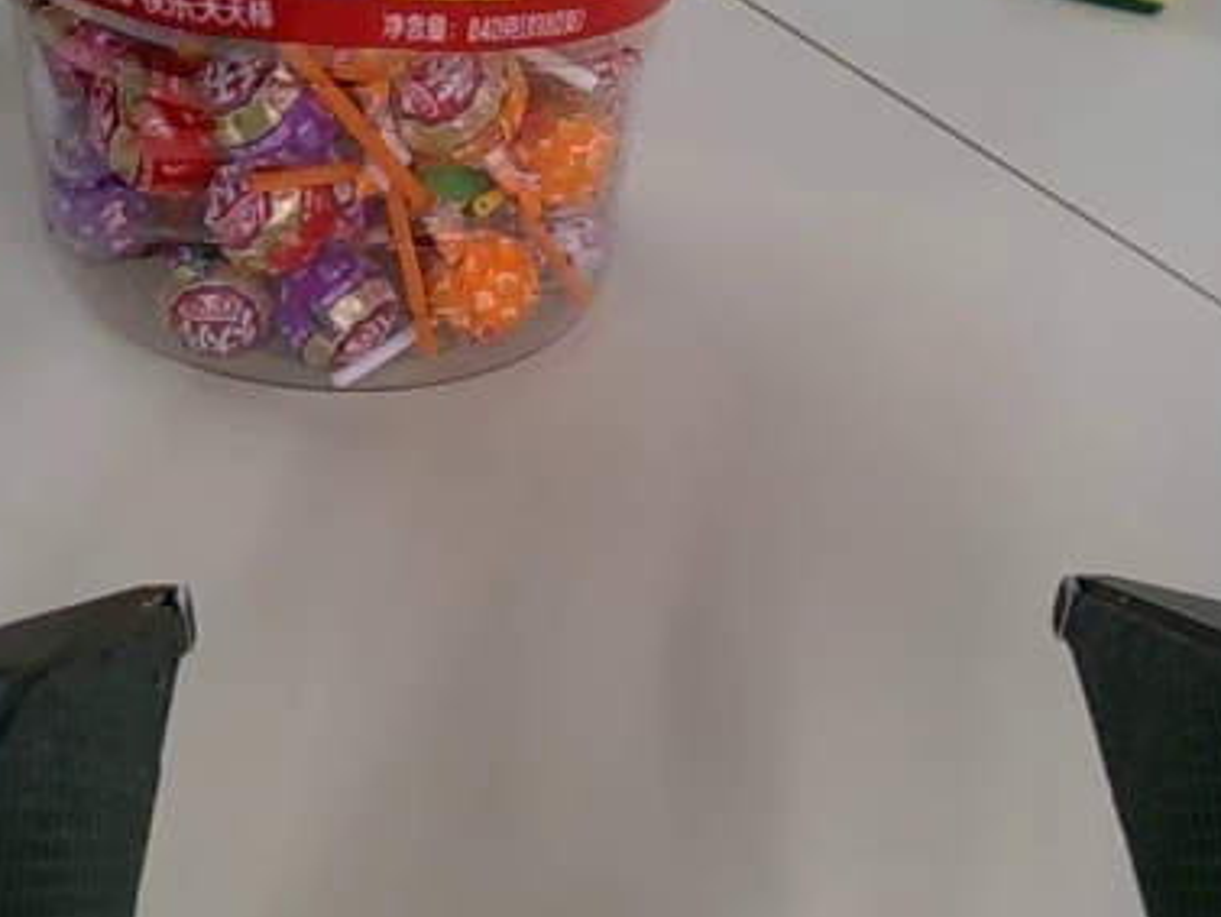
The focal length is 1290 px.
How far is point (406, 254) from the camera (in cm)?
23.8
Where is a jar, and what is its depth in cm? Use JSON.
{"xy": [338, 69], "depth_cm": 21.4}
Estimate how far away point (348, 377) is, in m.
0.250
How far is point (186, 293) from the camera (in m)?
0.242
